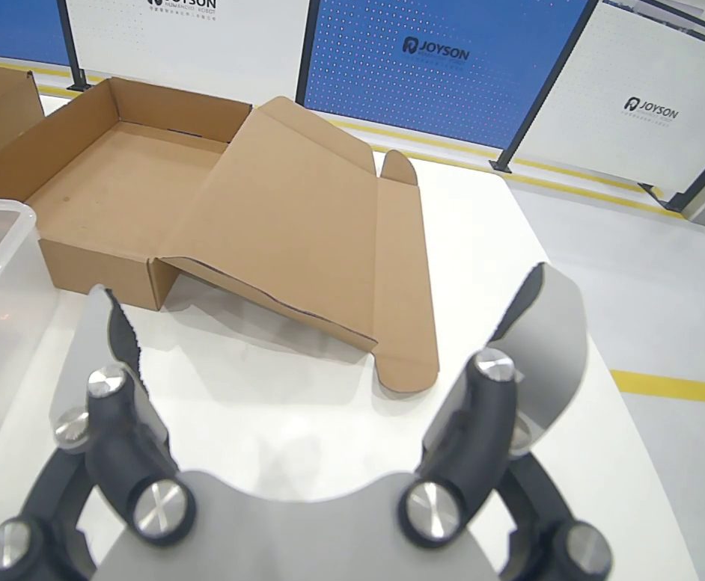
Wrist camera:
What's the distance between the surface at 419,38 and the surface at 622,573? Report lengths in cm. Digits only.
241.7

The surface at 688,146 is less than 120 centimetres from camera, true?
No.

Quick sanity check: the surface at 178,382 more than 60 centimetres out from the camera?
No.

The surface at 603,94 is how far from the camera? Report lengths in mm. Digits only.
2243

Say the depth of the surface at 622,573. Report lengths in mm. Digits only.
273

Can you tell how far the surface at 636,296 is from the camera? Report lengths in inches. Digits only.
75.3

